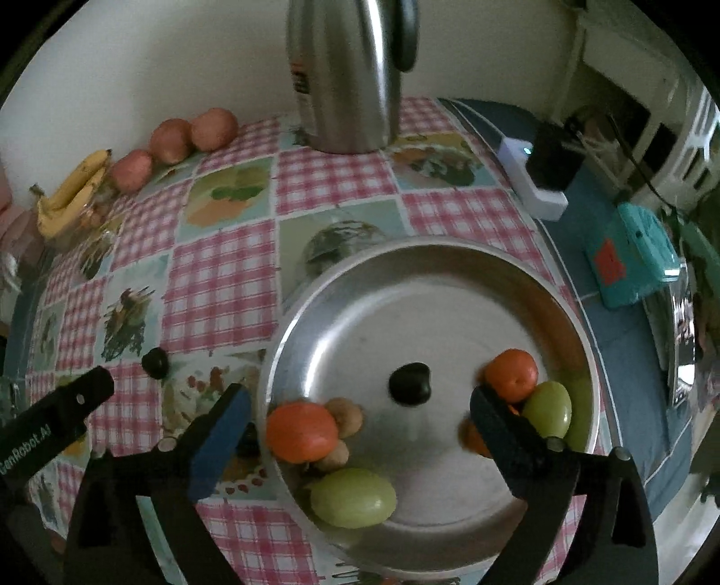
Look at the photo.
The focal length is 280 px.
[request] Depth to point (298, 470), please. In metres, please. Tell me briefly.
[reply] Roughly 0.146 m.
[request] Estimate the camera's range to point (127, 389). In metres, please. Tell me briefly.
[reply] 0.188 m or so.
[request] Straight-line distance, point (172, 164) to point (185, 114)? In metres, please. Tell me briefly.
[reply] Estimated: 0.091 m.
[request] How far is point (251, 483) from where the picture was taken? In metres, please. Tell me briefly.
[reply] Close to 0.158 m.
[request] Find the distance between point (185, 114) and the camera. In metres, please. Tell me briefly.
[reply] Looks like 0.296 m.
